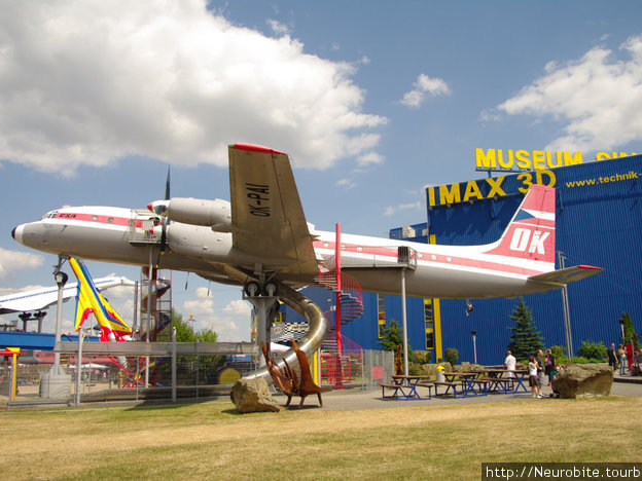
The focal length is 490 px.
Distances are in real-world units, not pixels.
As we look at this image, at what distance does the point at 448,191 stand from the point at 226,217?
36.5 m

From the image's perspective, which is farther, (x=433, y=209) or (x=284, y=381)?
(x=433, y=209)

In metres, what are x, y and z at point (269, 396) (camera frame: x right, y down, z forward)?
(-1.48, 4.43, 13.90)

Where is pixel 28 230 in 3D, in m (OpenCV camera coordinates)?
(-13.22, -0.44, 22.25)

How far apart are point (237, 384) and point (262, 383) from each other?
742 millimetres

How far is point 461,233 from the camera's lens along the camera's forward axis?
162 ft

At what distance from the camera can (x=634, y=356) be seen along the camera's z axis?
26.3 metres

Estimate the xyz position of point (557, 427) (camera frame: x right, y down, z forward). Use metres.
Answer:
(4.48, 3.54, 9.21)

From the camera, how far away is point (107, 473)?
6838 mm

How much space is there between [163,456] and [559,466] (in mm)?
5792

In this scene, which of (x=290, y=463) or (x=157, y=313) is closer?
(x=290, y=463)

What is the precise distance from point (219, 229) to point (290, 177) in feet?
13.3

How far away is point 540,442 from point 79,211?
20.7 metres

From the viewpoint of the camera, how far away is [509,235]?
2547cm

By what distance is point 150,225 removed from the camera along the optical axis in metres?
21.7

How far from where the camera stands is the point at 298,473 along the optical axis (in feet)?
21.0

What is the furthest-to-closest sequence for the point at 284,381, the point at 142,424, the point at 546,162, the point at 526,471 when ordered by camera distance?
1. the point at 546,162
2. the point at 284,381
3. the point at 142,424
4. the point at 526,471

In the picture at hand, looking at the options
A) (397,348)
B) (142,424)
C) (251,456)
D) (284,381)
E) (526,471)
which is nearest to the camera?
(526,471)

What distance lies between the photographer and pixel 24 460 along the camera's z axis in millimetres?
7936

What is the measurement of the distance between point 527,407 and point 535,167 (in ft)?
132

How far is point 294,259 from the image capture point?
20.5 metres

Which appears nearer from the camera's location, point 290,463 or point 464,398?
point 290,463

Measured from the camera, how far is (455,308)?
164 ft
